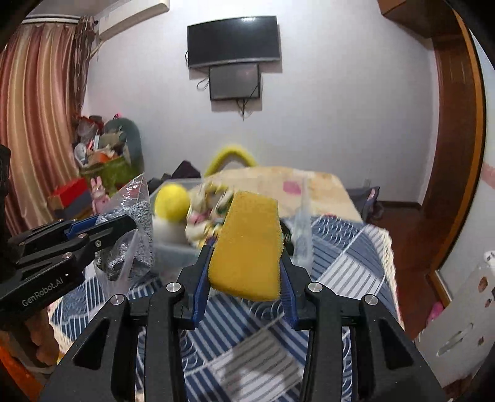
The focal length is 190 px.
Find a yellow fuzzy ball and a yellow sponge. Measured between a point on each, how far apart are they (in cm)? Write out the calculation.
Yellow fuzzy ball: at (172, 201), depth ≈ 22.5 cm
Yellow sponge: at (244, 268), depth ≈ 9.2 cm
Gap across the image ≈ 9.4 cm
Depth gap = 22.5 - 9.2 = 13.3 cm
Total distance = √(gap across the image² + depth gap²) = √(9.4² + 13.3²) = 16.3 cm
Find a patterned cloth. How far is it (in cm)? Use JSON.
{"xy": [243, 353], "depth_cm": 15.3}
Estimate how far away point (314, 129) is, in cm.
140.2
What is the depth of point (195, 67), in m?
1.205
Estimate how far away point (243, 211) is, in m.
0.115
